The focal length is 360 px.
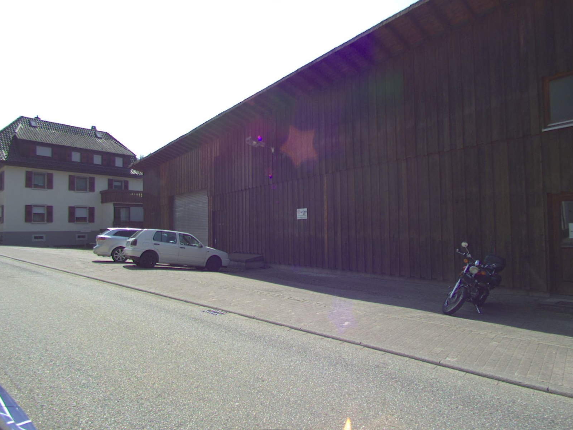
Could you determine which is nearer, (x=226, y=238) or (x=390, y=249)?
(x=390, y=249)

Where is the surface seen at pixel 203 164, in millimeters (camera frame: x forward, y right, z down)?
(20174, -4680, -2792)

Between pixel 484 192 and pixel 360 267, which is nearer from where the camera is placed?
pixel 484 192

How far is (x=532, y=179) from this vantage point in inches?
307

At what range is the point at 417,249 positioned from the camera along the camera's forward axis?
9.86m

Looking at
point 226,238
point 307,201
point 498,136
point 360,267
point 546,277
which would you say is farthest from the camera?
point 226,238

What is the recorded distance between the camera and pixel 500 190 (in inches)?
324

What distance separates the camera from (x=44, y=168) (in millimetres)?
32045

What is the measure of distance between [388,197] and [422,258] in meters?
1.97

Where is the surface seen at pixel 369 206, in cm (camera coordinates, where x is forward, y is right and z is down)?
(1121, 257, -26)

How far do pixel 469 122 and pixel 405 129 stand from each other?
1.78 m

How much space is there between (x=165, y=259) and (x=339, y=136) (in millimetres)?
7489

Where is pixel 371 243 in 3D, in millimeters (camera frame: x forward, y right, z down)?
(11092, 2614, 840)

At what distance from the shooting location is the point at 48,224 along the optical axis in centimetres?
3243

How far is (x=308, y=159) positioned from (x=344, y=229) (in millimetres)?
3058

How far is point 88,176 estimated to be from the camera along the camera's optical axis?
35.2 metres

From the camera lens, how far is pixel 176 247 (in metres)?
13.1

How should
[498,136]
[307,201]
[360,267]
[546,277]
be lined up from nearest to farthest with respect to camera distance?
[546,277], [498,136], [360,267], [307,201]

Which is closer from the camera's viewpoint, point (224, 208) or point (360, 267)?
point (360, 267)

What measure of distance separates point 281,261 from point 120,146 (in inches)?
1285

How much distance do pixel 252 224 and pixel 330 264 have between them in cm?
511

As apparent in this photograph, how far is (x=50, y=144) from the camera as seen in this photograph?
32.6m

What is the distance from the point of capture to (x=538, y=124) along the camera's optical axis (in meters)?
7.65
